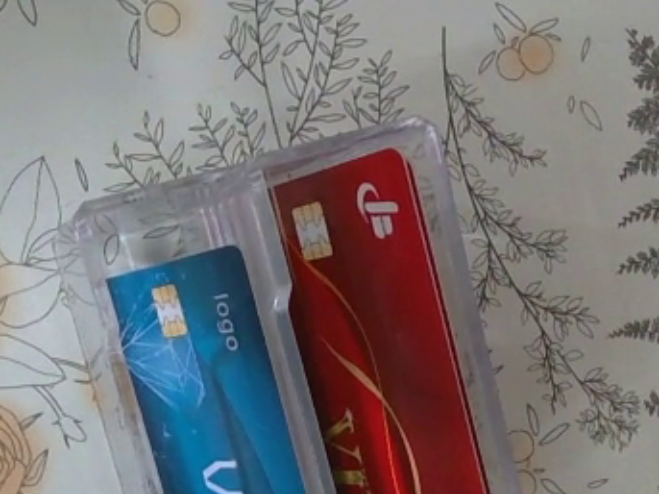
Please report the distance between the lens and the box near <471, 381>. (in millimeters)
134 mm

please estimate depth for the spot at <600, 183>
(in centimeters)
19.6 cm

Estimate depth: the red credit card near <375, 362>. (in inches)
5.8 in

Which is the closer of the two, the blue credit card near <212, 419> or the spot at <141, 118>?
the blue credit card near <212, 419>

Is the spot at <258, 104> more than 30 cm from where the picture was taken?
no

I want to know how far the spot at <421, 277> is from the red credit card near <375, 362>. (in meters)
0.021 m

